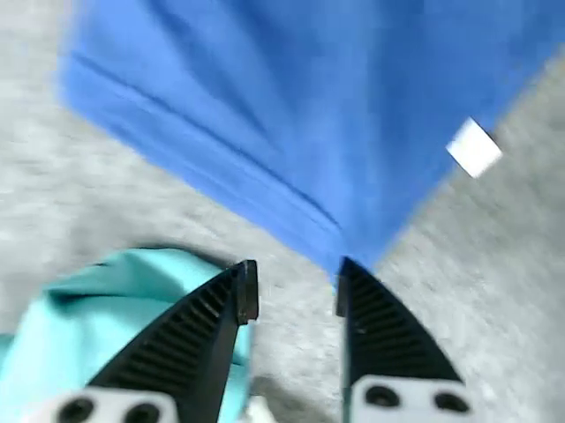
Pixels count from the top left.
Operator: So how far away from us is pixel (500, 278) in this picture?
a) 17.8 cm b) 8.8 cm
Robot: a)
Operator: So how far away from us is pixel (146, 217) in this picture?
a) 31.3 cm b) 47.1 cm c) 70.9 cm d) 20.8 cm
Robot: d)
Operator: So how far away from us is pixel (538, 190) in this picture?
a) 8.4 cm b) 62.1 cm c) 16.3 cm d) 31.8 cm
Robot: c)
Operator: So how far away from us is pixel (207, 342) in this picture?
a) 5.2 cm b) 1.6 cm c) 2.8 cm d) 9.6 cm
Robot: d)
